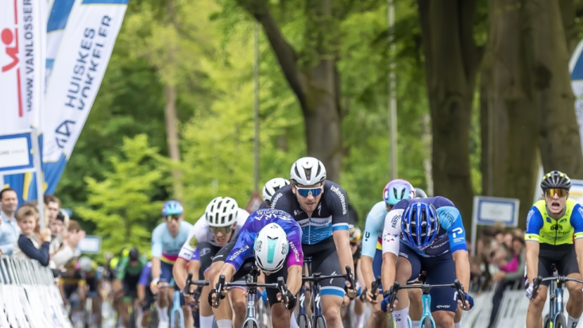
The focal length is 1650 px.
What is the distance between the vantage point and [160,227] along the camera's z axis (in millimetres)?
20767

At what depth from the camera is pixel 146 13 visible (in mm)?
61668

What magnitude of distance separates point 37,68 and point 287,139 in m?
56.0

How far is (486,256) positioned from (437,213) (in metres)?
18.1

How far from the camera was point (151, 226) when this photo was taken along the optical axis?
259ft

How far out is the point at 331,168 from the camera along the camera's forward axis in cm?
4260

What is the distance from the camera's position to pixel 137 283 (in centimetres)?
3008

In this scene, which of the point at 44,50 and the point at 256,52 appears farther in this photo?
the point at 256,52

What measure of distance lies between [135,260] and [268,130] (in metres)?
42.7

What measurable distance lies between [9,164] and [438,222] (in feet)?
31.8

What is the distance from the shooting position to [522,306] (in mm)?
28461

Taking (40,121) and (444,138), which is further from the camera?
(444,138)

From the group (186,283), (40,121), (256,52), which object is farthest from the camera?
(256,52)

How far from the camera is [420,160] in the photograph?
68.2 meters

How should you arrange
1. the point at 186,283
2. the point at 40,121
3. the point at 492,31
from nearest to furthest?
1. the point at 186,283
2. the point at 40,121
3. the point at 492,31

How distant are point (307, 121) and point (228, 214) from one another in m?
28.8

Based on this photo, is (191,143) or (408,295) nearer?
(408,295)

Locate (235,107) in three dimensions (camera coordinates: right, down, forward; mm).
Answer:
(-2496, -2513, 73710)

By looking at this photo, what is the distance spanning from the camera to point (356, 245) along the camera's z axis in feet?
61.9

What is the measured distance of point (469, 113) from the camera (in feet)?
116

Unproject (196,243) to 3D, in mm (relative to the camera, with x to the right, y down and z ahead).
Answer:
(-929, 778, 16176)

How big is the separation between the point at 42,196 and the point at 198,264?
6078mm

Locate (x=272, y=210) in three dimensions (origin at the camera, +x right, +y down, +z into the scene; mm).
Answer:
(-144, 340, 12192)
